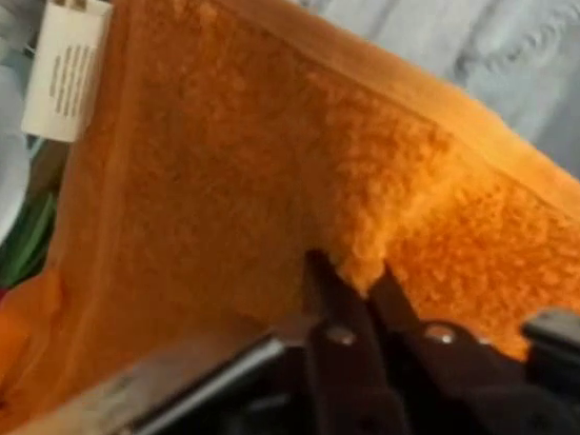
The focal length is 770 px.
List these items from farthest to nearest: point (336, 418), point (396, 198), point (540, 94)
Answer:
point (540, 94) > point (396, 198) > point (336, 418)

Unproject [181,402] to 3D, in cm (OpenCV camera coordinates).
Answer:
(-1.5, 2.6, 10.7)

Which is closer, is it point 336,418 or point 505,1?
point 336,418

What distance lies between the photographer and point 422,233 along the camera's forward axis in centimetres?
16.1

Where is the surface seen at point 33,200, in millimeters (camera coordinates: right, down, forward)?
(-174, -11, 511)

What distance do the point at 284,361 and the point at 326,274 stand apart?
40 mm

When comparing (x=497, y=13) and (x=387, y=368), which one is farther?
(x=497, y=13)

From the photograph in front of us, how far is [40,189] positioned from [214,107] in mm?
370

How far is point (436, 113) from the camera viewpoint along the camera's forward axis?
0.15 metres

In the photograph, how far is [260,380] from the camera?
0.12m

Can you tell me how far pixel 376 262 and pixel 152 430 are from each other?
0.07 meters

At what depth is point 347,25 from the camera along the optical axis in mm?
321

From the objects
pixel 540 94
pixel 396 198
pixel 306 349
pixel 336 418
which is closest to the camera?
pixel 336 418

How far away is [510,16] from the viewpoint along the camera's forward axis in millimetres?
275

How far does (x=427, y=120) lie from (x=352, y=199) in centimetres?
2.2

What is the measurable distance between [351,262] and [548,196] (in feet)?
0.14

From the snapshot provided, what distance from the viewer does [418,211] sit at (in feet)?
0.52

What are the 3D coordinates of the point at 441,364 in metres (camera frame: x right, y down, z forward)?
(0.024, 0.023, 0.125)

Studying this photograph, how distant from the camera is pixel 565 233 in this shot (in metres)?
0.16

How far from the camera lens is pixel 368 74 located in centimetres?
15.4

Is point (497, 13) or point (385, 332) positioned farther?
point (497, 13)

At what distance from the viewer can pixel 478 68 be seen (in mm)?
274

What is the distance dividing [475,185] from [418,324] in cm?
3.4
